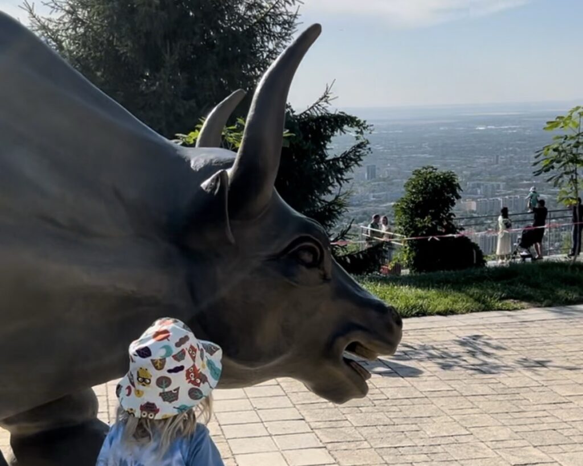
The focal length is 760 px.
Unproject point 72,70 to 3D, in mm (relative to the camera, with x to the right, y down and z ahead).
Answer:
(-674, -502, 2355)

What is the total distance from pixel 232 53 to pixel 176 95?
4.31ft

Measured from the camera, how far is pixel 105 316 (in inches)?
85.7

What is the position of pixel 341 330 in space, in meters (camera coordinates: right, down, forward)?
(0.17, 0.32, 2.52)

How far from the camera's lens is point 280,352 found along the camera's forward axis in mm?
2414

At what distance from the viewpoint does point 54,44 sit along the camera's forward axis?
1317 cm

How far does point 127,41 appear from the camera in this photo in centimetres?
1256

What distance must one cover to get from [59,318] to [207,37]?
37.7ft

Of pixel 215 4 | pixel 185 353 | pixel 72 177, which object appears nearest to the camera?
pixel 185 353

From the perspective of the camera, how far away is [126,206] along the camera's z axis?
2.22 metres

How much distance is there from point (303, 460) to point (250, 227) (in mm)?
2945

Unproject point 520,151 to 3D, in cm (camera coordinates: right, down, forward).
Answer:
(2018, -719, 6750)

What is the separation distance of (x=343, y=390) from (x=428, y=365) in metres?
4.63

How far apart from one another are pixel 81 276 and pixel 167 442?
56 cm

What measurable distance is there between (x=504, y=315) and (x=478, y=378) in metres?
2.58

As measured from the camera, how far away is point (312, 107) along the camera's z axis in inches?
530

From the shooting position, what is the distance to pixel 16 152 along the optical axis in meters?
2.12

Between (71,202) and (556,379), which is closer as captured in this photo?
(71,202)

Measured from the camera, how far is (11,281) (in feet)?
6.73

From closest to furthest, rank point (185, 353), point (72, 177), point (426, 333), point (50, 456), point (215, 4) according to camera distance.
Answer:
point (185, 353) < point (72, 177) < point (50, 456) < point (426, 333) < point (215, 4)

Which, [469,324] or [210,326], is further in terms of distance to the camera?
[469,324]

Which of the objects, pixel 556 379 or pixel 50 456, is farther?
pixel 556 379

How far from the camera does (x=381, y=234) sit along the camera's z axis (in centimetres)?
1497
